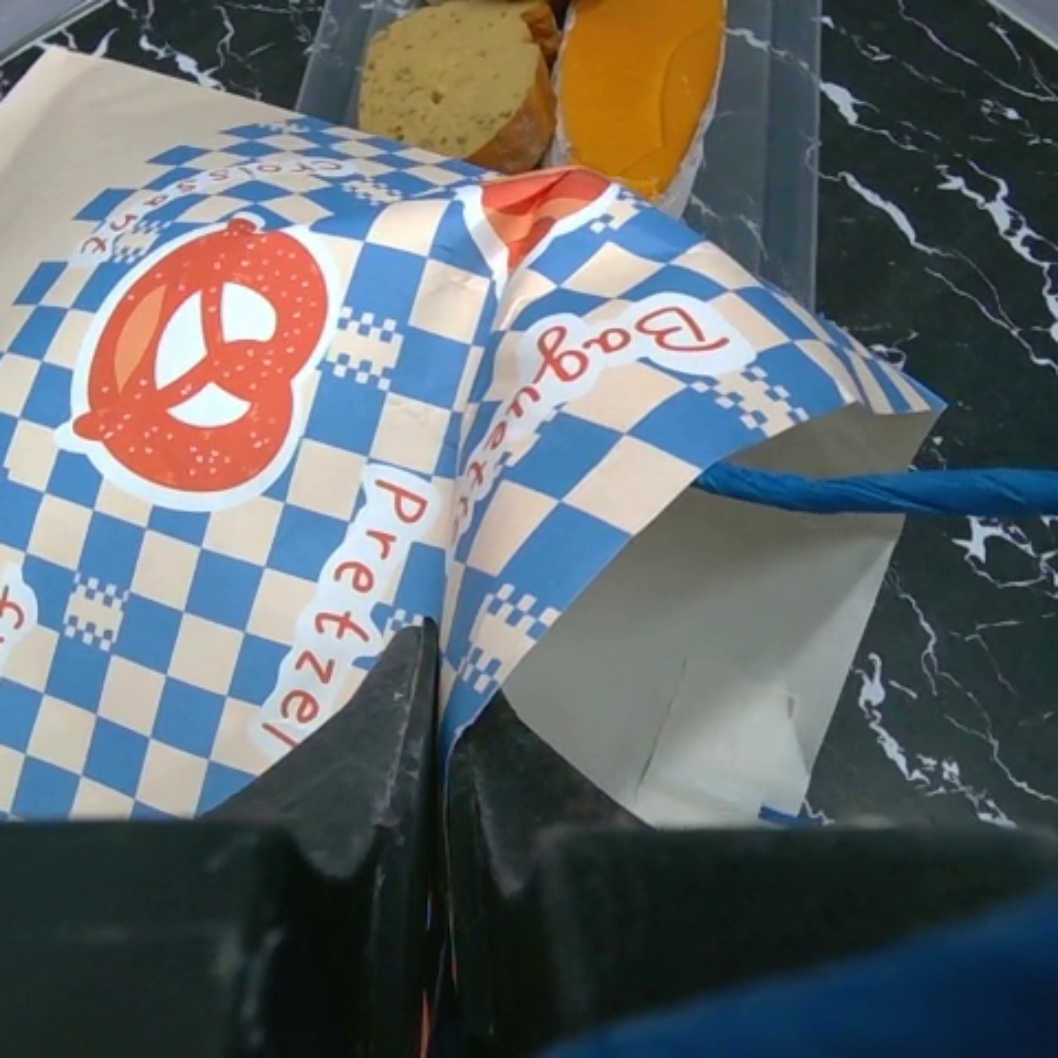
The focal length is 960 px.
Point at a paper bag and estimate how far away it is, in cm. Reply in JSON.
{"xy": [256, 391], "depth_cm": 16.6}
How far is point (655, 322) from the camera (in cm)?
13.7
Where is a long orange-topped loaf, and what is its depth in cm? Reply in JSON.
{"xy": [640, 60], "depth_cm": 41.9}
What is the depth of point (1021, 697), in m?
0.369
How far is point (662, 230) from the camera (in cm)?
15.2
